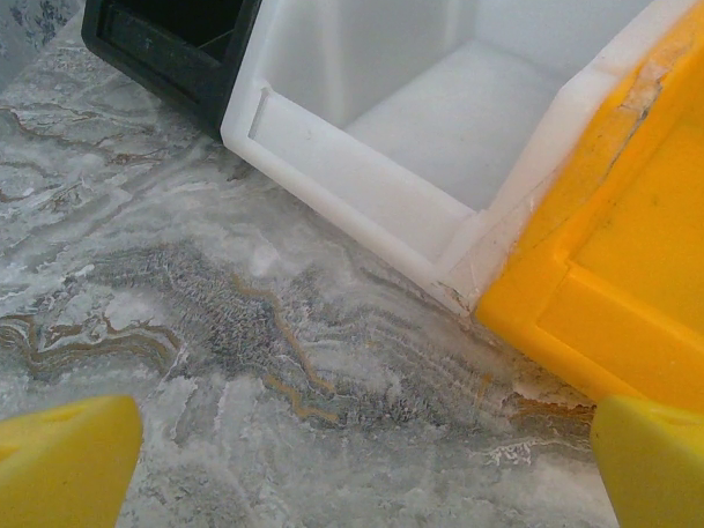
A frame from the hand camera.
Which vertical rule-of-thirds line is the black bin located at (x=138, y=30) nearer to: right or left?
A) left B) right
A
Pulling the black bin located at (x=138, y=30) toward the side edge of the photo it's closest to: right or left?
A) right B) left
B
